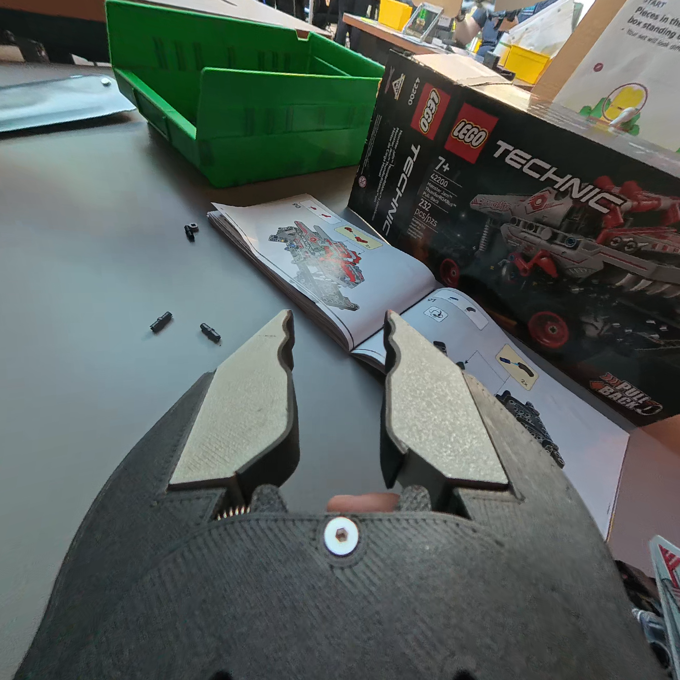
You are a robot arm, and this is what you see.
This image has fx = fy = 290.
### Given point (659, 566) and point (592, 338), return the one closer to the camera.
Between point (659, 566) and point (592, 338), the lens is nearest to point (659, 566).

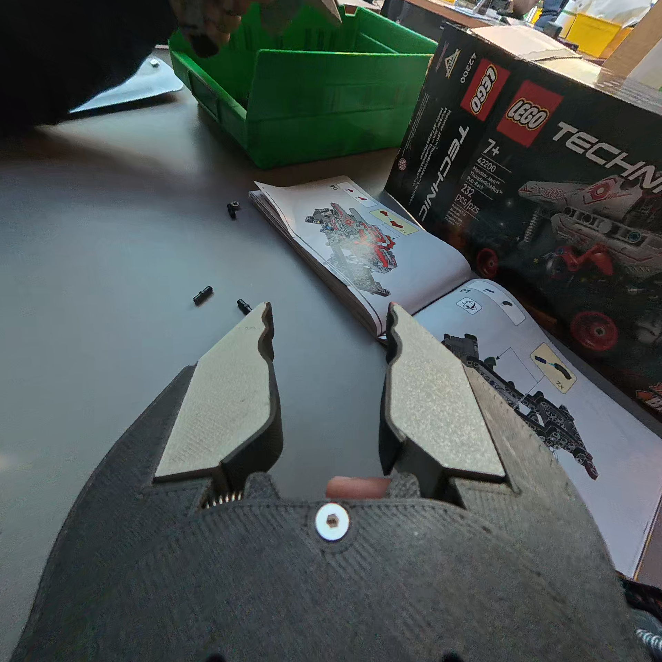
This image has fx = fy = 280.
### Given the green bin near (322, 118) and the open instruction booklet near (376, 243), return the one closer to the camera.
Between the green bin near (322, 118) and the open instruction booklet near (376, 243), the lens is nearest to the open instruction booklet.

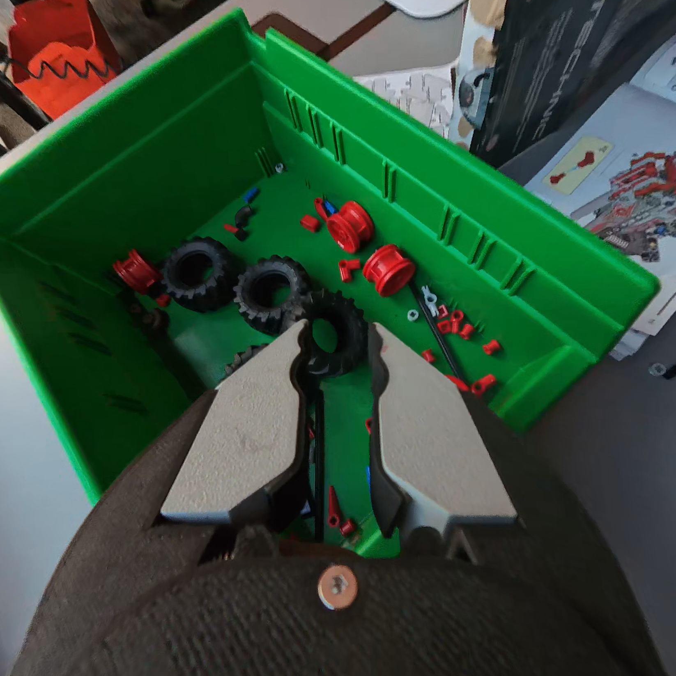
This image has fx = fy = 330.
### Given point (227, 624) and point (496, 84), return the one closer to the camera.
Between point (227, 624) and point (496, 84), the lens is nearest to point (227, 624).

